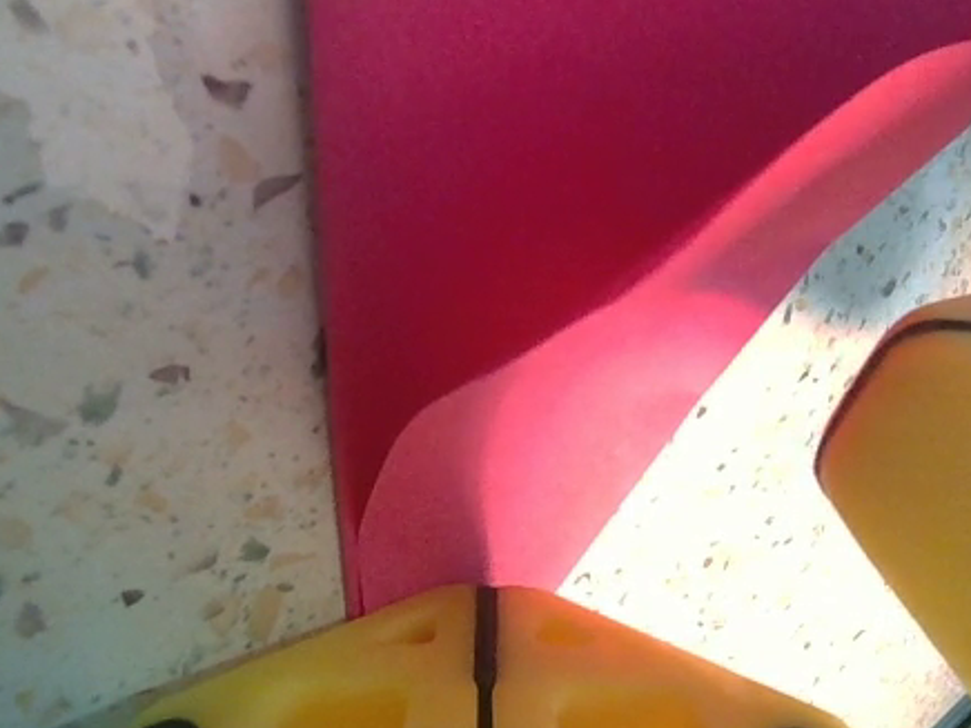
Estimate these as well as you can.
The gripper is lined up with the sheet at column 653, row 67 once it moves 14 mm right and 57 mm up.
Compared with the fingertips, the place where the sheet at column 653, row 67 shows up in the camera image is higher.
